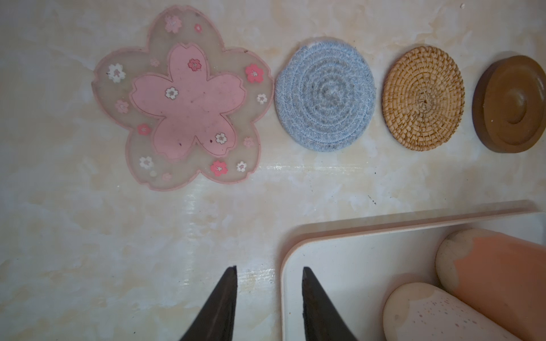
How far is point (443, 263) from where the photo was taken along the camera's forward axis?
0.22 metres

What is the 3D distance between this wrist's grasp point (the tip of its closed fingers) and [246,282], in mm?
122

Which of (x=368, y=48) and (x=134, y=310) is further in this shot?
(x=368, y=48)

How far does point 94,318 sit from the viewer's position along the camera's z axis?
174mm

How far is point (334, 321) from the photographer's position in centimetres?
6.2

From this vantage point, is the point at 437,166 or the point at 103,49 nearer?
the point at 103,49

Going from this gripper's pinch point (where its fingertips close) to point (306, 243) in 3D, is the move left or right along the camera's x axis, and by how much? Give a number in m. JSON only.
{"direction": "right", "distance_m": 0.037}

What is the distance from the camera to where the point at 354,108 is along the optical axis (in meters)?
0.20

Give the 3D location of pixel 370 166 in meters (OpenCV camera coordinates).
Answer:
(0.113, -0.001, 0.215)

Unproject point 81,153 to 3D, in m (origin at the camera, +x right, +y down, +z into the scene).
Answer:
(-0.161, -0.011, 0.163)

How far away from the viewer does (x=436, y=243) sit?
234 mm

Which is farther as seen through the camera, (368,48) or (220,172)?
(368,48)

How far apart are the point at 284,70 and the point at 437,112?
0.18 meters

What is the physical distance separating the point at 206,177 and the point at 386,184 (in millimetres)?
198

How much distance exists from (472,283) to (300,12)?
0.31 m

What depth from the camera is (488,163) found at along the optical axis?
0.24m

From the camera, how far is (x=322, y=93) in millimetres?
193

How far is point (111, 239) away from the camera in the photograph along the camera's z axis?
0.564 ft

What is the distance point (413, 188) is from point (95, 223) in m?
0.33

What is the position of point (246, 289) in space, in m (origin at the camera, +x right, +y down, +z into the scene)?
(-0.024, 0.119, 0.198)

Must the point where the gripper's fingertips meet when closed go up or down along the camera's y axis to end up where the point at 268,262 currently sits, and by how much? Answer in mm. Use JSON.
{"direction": "down", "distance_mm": 43}

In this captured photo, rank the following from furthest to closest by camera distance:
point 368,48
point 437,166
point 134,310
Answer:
point 437,166 → point 368,48 → point 134,310

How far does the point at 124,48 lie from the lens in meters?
0.16

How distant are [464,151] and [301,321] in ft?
0.90

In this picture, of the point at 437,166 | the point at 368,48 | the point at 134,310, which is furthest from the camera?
the point at 437,166

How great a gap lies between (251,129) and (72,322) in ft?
0.76

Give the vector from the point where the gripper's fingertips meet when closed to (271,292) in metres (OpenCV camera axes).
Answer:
(0.001, 0.074, 0.108)
